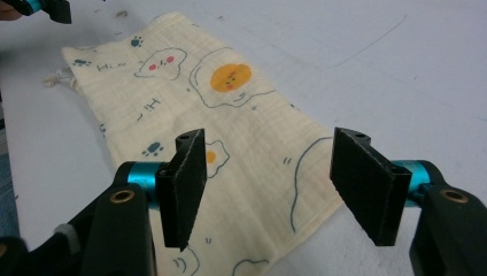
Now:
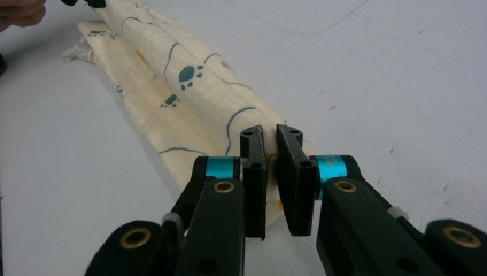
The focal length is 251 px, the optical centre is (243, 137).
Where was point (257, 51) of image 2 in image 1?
[276, 77]
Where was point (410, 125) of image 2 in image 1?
[411, 155]
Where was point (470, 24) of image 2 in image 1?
[452, 76]
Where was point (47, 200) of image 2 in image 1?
[70, 202]
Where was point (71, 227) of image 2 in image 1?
hidden
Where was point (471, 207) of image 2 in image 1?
hidden
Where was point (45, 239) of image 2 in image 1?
hidden
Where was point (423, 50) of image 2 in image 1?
[417, 93]
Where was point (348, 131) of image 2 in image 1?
hidden
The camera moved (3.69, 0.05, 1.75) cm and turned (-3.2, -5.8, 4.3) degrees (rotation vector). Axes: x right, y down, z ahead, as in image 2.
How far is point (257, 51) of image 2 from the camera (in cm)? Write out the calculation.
Match in image 1: (276, 77)
Lens distortion: small
Corrected for the turn = (276, 77) rotated by (3.2, 5.8, -4.3) degrees = (298, 57)
Parallax in x = 298 - 257 = 41 px
Pixels from centre = 298 - 243 = 55 px
Depth = (focal length * move right - pixels from centre * move ahead) / parallax = (251 * 3.69 - 55 * 1.75) / 41 = (926.19 - 96.25) / 41 = 829.94 / 41 = 20.2 cm
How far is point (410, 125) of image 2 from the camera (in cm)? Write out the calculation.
Match in image 1: (411, 155)
Lens distortion: small
Corrected for the turn = (411, 155) rotated by (3.2, 5.8, -4.3) degrees = (451, 127)
Parallax in x = 451 - 410 = 41 px
Pixels from centre = 451 - 243 = 208 px
Depth = (focal length * move right - pixels from centre * move ahead) / parallax = (251 * 3.69 - 208 * 1.75) / 41 = (926.19 - 364) / 41 = 562.19 / 41 = 13.7 cm
